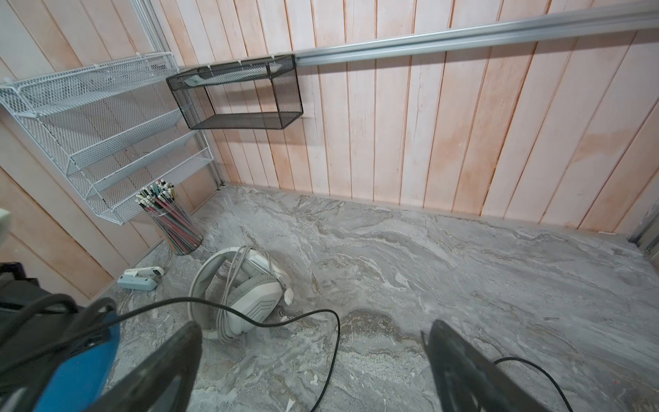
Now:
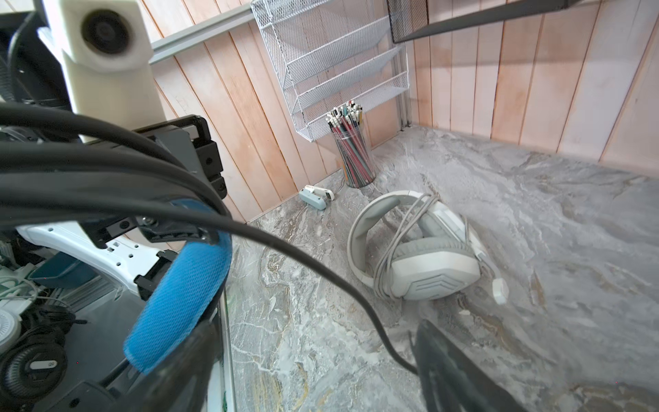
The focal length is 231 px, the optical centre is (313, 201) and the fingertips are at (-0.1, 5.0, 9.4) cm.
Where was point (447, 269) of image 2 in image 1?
[261, 296]
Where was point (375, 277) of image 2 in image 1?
[217, 328]
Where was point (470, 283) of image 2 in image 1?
[279, 298]
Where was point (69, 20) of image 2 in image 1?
out of view
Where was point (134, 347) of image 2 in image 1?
out of view
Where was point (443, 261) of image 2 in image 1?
[258, 292]
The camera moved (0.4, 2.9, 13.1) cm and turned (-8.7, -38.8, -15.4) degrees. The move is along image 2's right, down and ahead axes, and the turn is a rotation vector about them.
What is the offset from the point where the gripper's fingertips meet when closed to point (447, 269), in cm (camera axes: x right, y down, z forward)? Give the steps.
Match in image 1: (261, 296)
Lens distortion: small, but non-square pixels can throw off triangulation
Depth ~ 26.2 cm
Right of the camera ~ 15.3 cm
Down from the camera ~ 7.2 cm
From the fingertips = (right, down, depth) - fingertips = (15.3, 7.2, 26.2) - (-0.1, 5.0, 9.4) = (15.4, 2.2, 16.8) cm
If I closed now, would that point be between the fingertips? no
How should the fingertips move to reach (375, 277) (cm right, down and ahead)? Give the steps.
Match in image 1: (217, 328)
Lens distortion: small, but non-square pixels can throw off triangulation
Depth ~ 33.1 cm
Right of the camera ~ 8.9 cm
Down from the camera ~ 10.2 cm
From the fingertips = (right, down, depth) - fingertips = (8.9, 10.2, 33.1) - (-0.1, 5.0, 9.4) = (9.0, 5.2, 23.7) cm
If I closed now, would that point be between the fingertips? no
